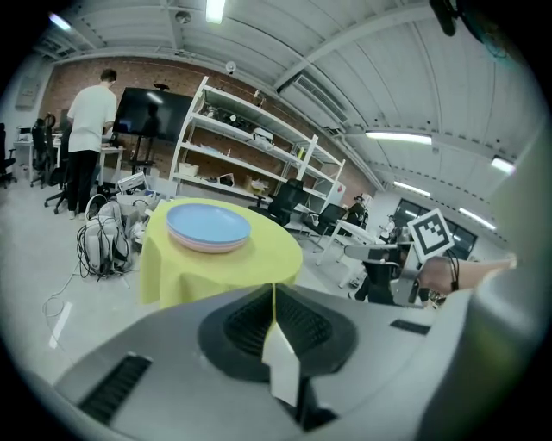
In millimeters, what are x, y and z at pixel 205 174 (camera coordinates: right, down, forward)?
(-1253, -850, 2162)

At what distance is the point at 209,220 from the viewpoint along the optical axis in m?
0.422

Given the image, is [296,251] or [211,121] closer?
[296,251]

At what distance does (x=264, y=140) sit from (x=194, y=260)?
1.976 meters

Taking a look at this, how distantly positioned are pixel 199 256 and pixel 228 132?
215.2 cm

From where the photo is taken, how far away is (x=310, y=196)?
3288 mm

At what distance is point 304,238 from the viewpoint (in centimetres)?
286.0

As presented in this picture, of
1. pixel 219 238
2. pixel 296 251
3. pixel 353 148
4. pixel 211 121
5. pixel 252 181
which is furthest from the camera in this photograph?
pixel 353 148

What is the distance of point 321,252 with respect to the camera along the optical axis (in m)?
2.441

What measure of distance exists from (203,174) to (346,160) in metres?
3.814

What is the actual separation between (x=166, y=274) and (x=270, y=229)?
1.524ft

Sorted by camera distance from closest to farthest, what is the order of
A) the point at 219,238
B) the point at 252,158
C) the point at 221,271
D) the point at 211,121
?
the point at 221,271, the point at 219,238, the point at 211,121, the point at 252,158

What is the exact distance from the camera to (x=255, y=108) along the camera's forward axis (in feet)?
4.958

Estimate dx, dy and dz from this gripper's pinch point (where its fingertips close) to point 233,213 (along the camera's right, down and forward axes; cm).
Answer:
(-16.3, -8.2, 37.2)

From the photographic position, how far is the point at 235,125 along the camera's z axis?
5.102ft

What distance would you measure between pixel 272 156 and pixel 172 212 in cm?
261.6

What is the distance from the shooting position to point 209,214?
452mm

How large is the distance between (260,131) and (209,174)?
1202mm

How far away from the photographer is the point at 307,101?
1.833 m

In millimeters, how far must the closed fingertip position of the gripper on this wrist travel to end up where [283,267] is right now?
283

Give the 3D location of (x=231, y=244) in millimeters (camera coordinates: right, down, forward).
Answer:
(-104, 58, 308)

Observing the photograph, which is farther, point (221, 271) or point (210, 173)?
point (210, 173)

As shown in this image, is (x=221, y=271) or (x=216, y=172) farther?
(x=216, y=172)

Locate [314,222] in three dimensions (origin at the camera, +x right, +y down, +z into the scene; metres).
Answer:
(0.795, 0.041, 2.504)

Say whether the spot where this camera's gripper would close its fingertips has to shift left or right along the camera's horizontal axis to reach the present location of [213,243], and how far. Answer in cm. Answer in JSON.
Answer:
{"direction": "left", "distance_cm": 14.3}

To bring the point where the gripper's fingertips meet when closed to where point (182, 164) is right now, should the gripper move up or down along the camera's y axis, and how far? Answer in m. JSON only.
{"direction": "up", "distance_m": 0.842}

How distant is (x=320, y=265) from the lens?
1.978 meters
